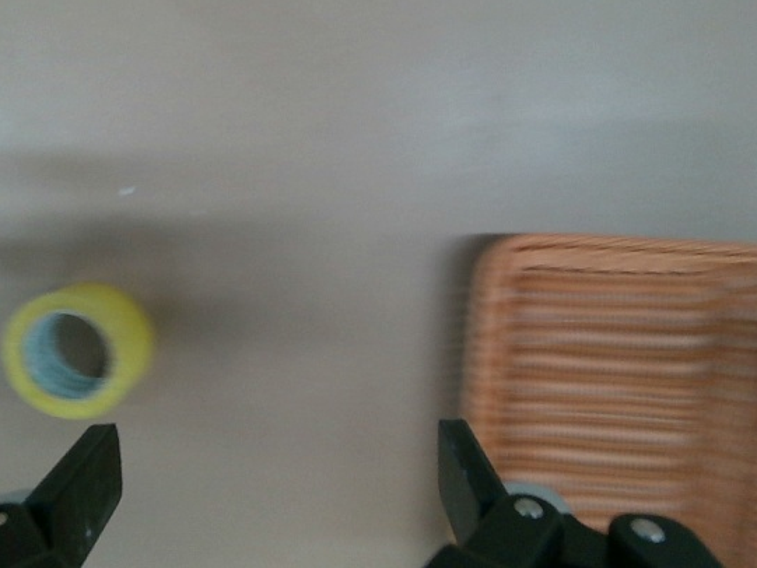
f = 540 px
- How much jaw opening does the tape at (70, 382) require in centimeters? Reply in plain English.
- Around 11.7 centimetres across.
